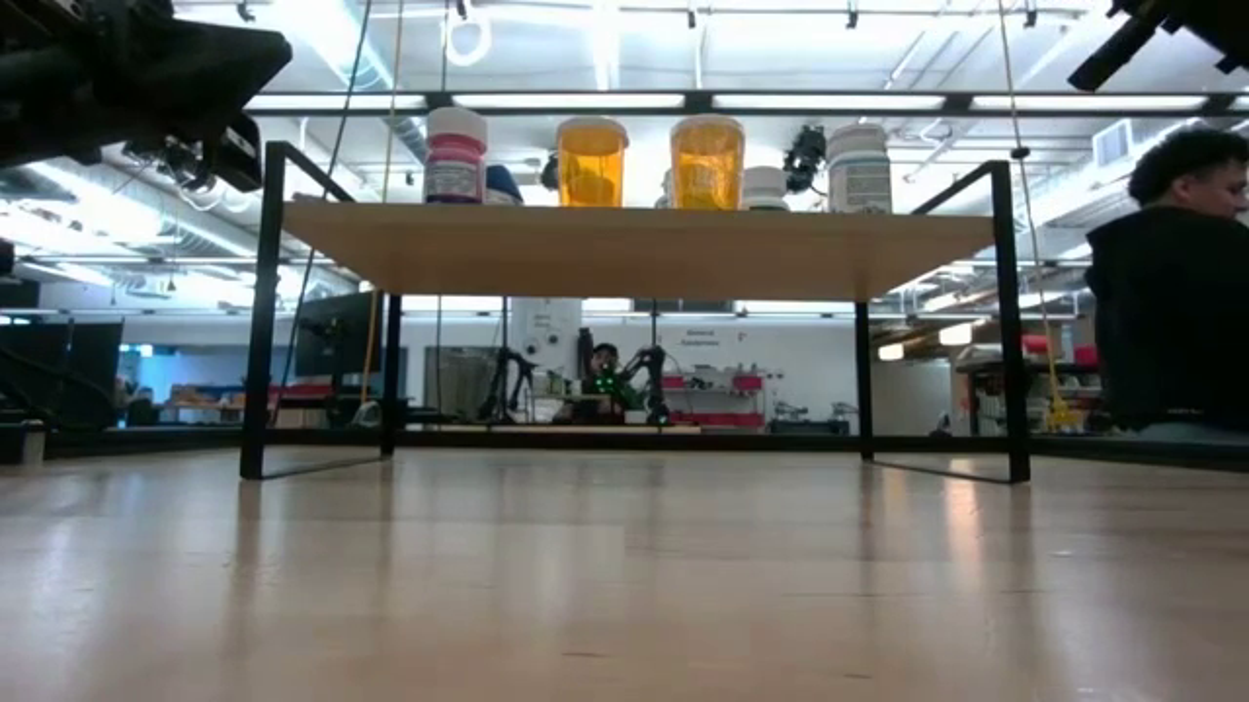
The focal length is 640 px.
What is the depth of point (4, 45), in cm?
37.7
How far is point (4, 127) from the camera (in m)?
0.355
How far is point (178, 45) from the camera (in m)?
0.356
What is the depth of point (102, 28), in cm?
33.3
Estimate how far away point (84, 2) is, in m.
0.352
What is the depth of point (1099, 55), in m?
0.446
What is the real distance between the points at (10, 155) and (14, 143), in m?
0.013
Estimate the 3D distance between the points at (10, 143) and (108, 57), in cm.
8.5
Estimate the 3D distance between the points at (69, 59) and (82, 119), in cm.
3.1
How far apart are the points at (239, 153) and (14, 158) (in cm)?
11.7
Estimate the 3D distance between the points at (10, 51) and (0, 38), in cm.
3.9
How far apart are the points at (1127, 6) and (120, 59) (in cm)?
61.3
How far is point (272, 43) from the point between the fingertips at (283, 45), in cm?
0.8
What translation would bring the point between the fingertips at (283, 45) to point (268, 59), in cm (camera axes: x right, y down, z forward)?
-0.6, 1.0, -0.5
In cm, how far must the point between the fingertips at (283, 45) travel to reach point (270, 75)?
1.9
